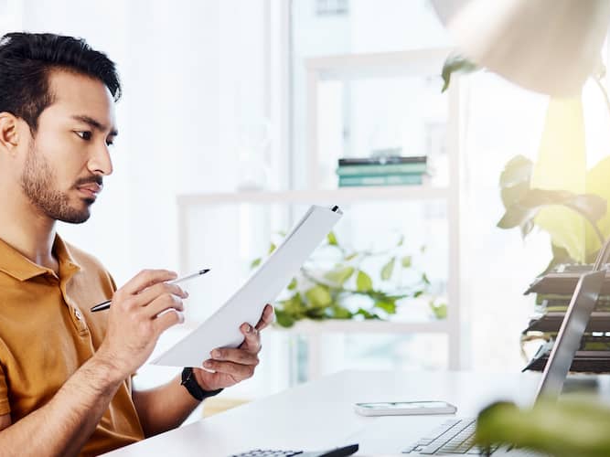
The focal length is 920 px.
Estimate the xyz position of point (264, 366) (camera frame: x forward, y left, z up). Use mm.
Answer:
(3179, 139, -477)

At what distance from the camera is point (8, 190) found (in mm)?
1567

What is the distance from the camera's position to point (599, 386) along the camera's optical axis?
5.61ft

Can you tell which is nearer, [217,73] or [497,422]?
[497,422]

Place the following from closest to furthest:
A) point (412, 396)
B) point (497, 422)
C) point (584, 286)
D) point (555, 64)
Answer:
point (497, 422) < point (555, 64) < point (584, 286) < point (412, 396)

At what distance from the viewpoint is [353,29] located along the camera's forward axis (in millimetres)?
3229

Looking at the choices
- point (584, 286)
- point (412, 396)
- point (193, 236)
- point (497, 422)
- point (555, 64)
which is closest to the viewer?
point (497, 422)

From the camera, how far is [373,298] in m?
2.62

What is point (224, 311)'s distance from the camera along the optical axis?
1287 millimetres

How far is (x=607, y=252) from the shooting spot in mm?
1938

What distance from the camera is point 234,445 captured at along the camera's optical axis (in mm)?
1206

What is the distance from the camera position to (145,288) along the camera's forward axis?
1.34 m

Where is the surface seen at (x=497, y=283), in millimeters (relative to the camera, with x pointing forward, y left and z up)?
(2899, -589, -170)

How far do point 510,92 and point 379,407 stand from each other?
1.66 meters

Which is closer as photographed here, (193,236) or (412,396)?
(412,396)

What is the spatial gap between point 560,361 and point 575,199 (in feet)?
3.31

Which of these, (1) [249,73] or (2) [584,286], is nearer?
(2) [584,286]

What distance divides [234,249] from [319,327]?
0.55m

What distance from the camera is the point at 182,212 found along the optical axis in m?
2.75

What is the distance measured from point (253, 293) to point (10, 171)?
0.54m

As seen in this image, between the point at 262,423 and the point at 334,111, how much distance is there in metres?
2.01

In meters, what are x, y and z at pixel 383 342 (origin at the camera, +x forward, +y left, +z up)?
(3.24, -0.27, -0.40)

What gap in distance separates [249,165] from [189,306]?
47 centimetres
